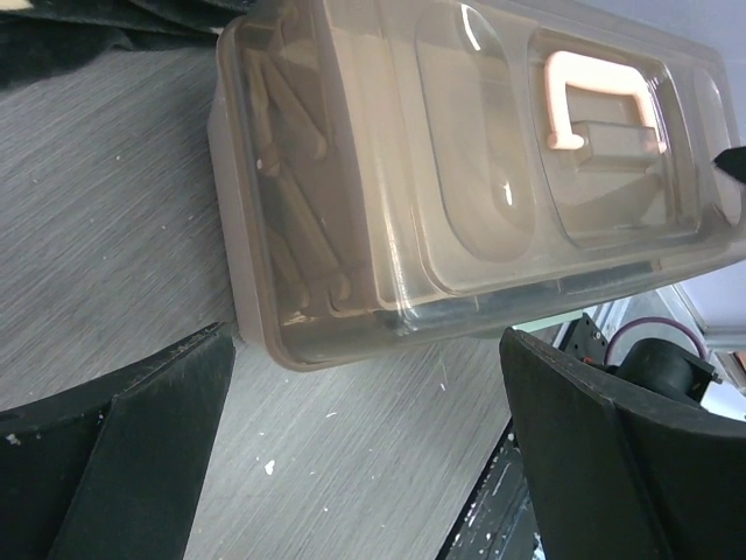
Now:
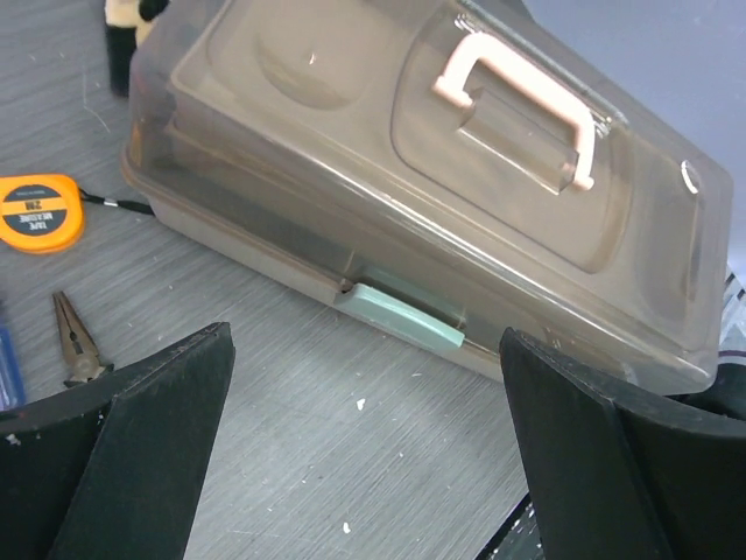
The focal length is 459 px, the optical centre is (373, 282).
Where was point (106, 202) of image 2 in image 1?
out of view
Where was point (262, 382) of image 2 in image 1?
hidden
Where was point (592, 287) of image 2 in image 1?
hidden
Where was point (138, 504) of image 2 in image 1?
on the gripper
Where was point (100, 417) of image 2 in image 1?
on the gripper
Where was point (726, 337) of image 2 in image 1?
hidden
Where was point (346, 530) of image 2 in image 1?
out of view
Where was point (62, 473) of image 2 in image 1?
on the gripper
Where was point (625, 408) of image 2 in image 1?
on the gripper
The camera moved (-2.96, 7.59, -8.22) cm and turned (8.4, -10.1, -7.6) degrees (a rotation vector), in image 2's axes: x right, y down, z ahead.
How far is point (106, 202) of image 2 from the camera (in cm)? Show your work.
Same point in image 1: out of view, so can't triangulate
Depth ≈ 36.9 cm
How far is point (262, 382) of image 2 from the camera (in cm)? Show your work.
Same point in image 1: hidden, so can't triangulate
Depth ≈ 39.7 cm
